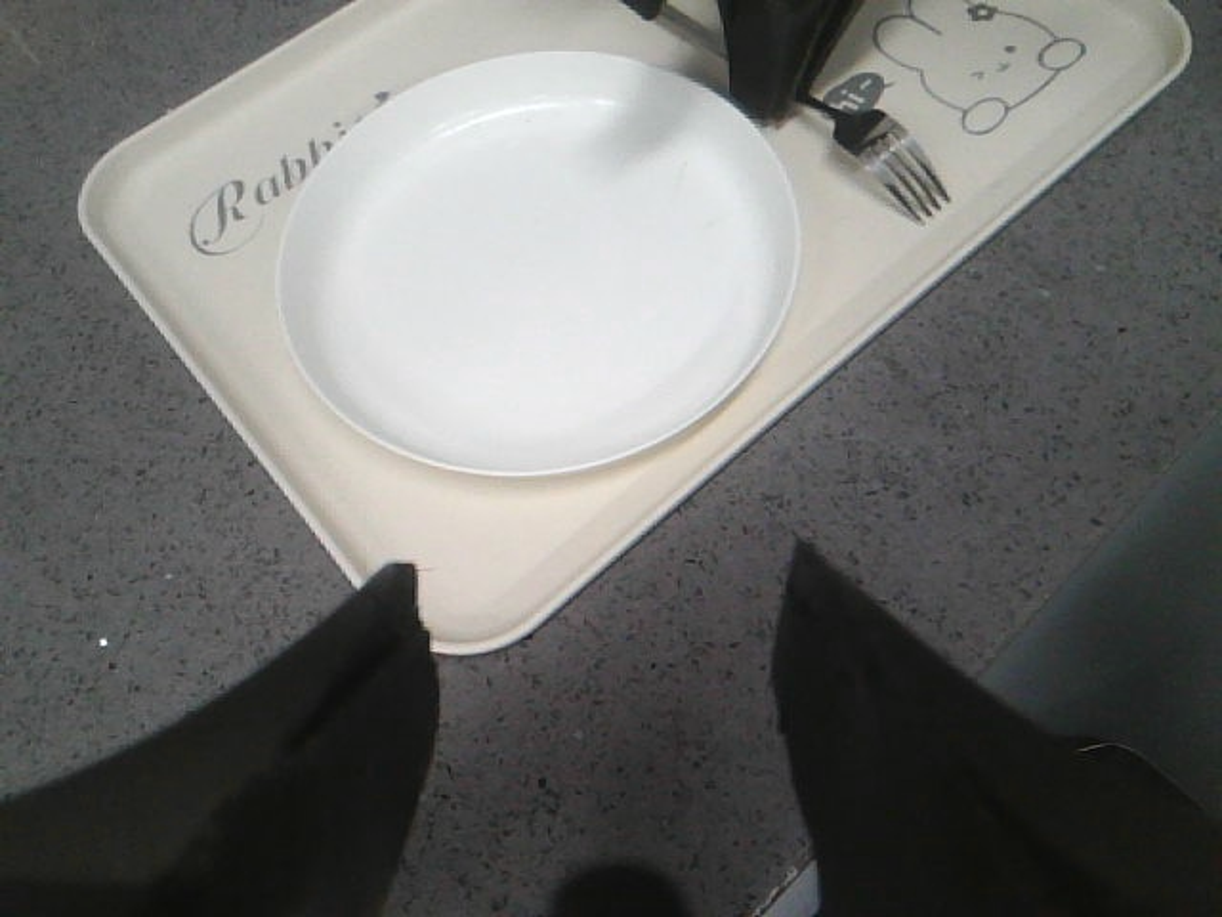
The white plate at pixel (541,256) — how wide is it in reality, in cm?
About 18.2 cm.
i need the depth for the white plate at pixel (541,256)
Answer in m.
The camera is 0.348 m from the white plate at pixel (541,256).
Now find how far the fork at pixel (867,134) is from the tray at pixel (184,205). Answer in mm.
Just about 267 mm.
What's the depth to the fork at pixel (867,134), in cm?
Depth: 34.4 cm.
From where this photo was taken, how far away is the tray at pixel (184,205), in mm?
377 mm.
